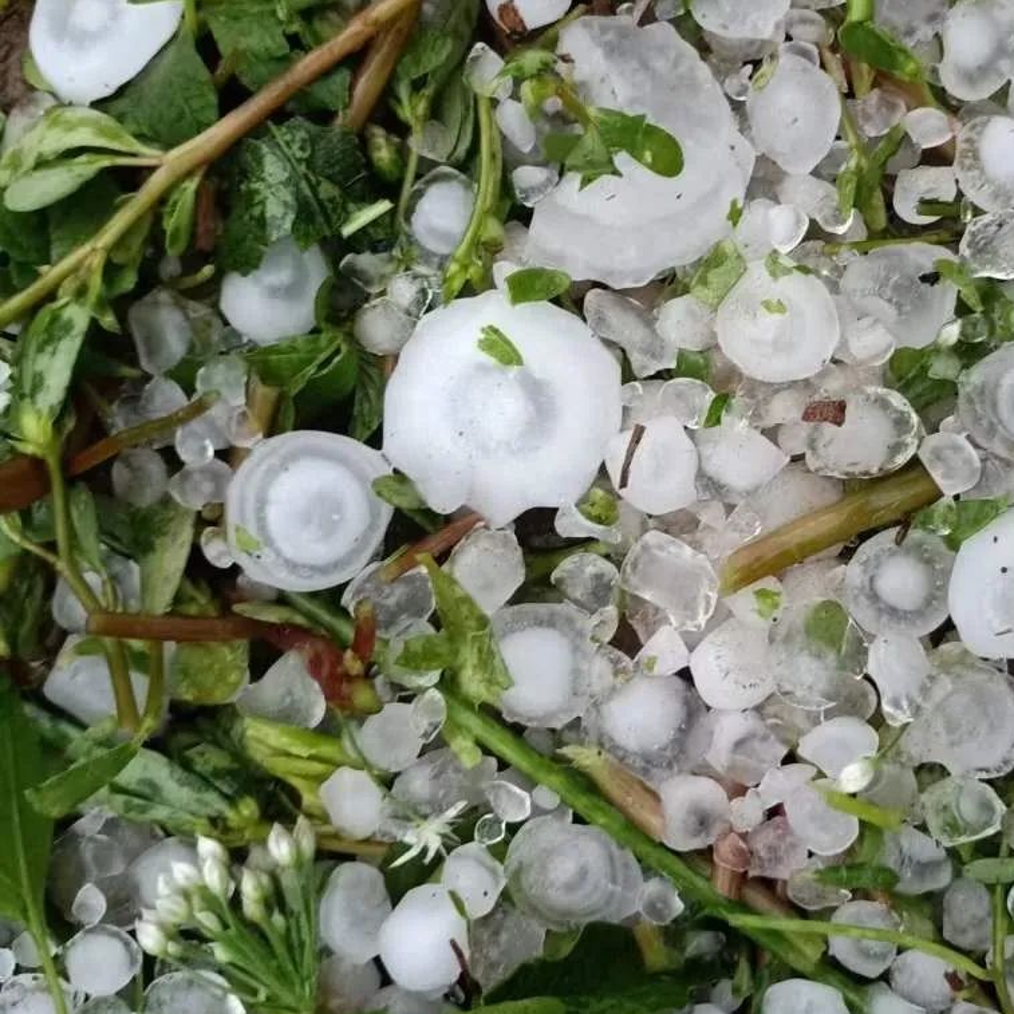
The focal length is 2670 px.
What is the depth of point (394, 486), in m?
0.39
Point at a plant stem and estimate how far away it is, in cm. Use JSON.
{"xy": [829, 527], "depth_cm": 39.5}
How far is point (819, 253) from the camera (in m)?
0.40
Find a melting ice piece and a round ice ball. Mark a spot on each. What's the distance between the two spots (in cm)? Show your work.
Melting ice piece: at (636, 194), depth ~ 38.6 cm
Round ice ball: at (307, 511), depth ~ 38.7 cm
Gap in the image plane ~ 6.6 cm
Depth gap = 38.7 - 38.6 = 0.1 cm
Straight-line distance = sqrt(gap in the image plane**2 + depth gap**2) = sqrt(6.6**2 + 0.1**2) = 6.6 cm
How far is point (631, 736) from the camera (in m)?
0.39
